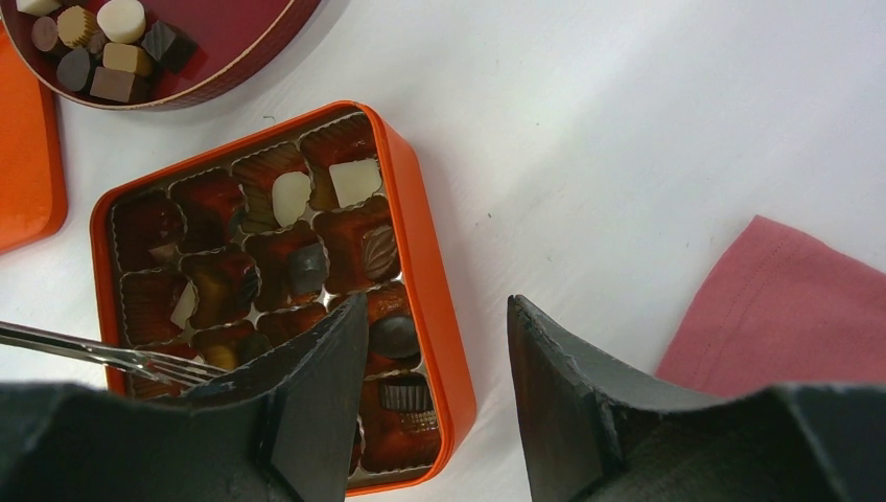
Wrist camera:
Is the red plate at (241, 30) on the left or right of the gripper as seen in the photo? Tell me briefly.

I'd say left.

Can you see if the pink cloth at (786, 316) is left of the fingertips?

No.

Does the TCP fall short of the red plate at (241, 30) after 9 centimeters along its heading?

Yes.

